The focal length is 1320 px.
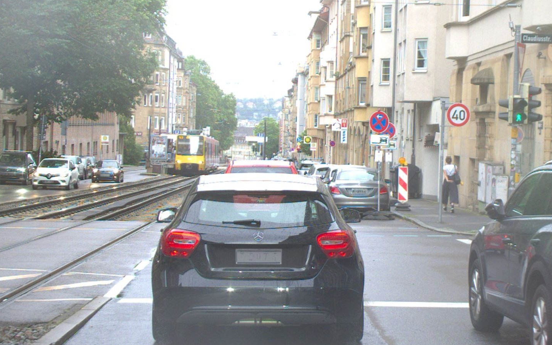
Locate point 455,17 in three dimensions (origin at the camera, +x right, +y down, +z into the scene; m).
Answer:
(7.03, -6.02, 51.41)

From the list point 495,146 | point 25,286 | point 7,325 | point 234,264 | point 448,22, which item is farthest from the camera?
point 448,22

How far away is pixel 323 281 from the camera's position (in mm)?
10275

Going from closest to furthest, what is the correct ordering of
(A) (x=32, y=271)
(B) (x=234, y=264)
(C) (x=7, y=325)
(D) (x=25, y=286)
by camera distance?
(B) (x=234, y=264), (C) (x=7, y=325), (D) (x=25, y=286), (A) (x=32, y=271)

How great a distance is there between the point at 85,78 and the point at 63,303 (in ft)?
199

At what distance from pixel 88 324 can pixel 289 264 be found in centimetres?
251

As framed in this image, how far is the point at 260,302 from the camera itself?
10.3 m

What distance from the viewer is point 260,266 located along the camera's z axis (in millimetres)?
10287

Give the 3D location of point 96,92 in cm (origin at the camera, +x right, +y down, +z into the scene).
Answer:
(-1033, -460, 7581)

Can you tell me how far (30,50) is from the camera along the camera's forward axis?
50.7m

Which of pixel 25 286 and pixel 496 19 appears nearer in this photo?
pixel 25 286

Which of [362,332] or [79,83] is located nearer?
[362,332]

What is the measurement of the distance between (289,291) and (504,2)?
3050 cm

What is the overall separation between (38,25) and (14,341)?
1609 inches

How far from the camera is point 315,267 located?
10280mm

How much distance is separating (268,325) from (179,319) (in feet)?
2.29

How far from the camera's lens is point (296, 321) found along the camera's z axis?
1023 cm

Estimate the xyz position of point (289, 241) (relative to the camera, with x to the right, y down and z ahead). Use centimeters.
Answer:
(11, 54, 1030)

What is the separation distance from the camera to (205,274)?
10272mm

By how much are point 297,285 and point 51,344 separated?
1994 mm

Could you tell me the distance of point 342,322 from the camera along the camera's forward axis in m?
10.3

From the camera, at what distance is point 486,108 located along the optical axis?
3888 centimetres

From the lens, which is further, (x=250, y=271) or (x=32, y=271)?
(x=32, y=271)
